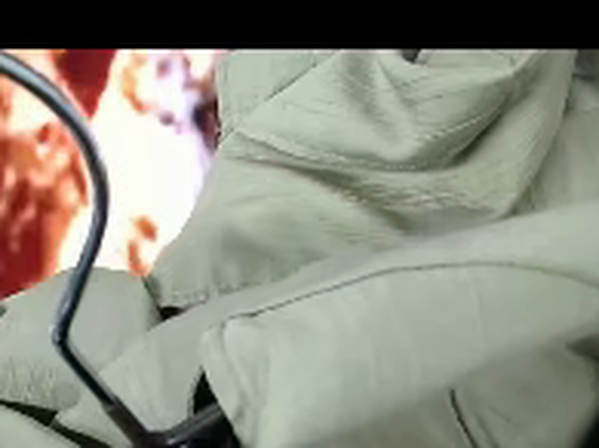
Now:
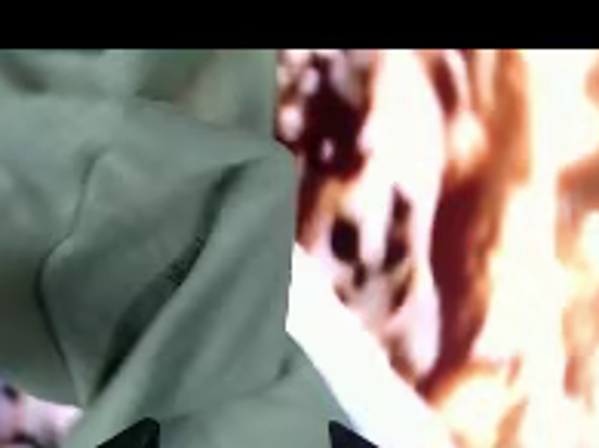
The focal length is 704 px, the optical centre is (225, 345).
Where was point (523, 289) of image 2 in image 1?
out of view
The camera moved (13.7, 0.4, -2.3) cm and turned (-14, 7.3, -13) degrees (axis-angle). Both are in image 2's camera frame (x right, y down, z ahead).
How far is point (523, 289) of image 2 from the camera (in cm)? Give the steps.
Match in image 1: out of view, so can't triangulate
Estimated depth: about 34.7 cm
